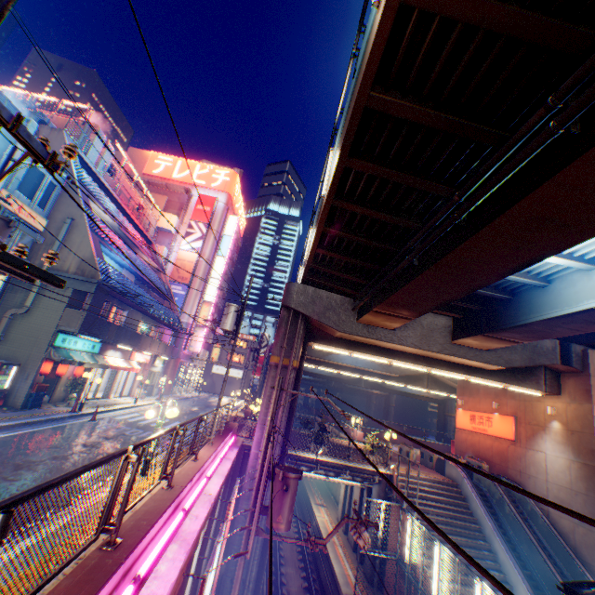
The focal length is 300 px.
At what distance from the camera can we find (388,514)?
16.2 metres

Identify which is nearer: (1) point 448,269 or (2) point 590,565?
(1) point 448,269

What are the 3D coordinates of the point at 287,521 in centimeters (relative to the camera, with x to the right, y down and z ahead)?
(-30, 685, 911)

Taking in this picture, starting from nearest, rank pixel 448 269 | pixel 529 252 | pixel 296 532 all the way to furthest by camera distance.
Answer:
pixel 529 252
pixel 448 269
pixel 296 532

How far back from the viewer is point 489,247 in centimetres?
738

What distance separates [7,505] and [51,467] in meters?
9.57

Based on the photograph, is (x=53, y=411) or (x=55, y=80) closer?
(x=53, y=411)

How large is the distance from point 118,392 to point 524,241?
106 feet

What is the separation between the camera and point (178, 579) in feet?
17.7

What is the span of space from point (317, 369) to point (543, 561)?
123 ft

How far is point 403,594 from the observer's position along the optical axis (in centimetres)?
1469

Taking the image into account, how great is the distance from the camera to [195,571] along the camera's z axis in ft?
31.9

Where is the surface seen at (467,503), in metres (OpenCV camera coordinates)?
(9.74, 11.82, 17.08)

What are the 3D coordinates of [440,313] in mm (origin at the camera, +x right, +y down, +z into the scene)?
(8387, 956, 17484)

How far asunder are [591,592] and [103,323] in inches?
891

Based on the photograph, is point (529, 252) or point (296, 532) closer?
point (529, 252)

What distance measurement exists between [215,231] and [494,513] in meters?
40.4

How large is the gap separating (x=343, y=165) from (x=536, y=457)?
21.8 metres

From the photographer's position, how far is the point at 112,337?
19.8 metres

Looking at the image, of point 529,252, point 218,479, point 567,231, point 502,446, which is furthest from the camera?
point 502,446

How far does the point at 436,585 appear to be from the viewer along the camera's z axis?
39.4 ft

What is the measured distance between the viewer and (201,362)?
4866 centimetres

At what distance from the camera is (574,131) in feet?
15.4
